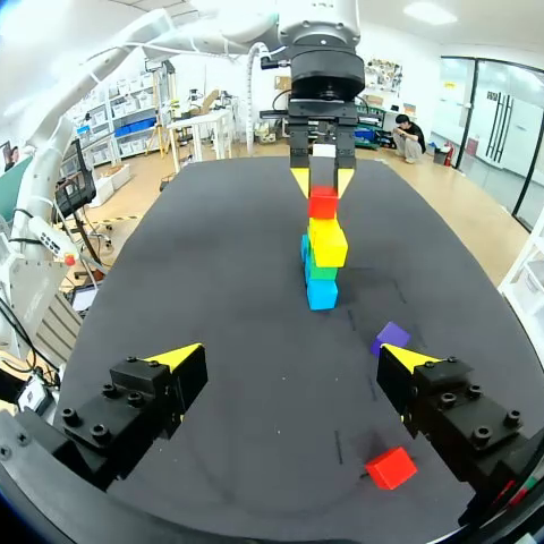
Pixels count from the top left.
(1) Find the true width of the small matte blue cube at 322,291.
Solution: 3.5 cm.
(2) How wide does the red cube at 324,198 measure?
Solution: 3.2 cm.
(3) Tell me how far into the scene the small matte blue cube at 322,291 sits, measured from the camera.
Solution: 27.6 cm.
